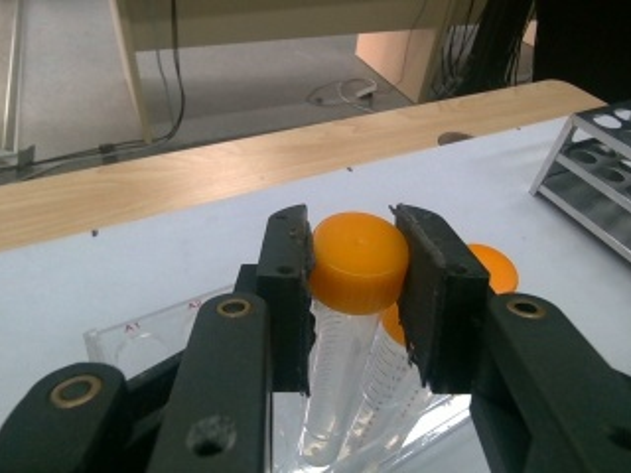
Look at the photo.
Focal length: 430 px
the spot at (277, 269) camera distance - 8.1 cm
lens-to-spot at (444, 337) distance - 8.2 cm
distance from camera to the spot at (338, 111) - 178.6 cm
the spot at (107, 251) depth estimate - 27.3 cm
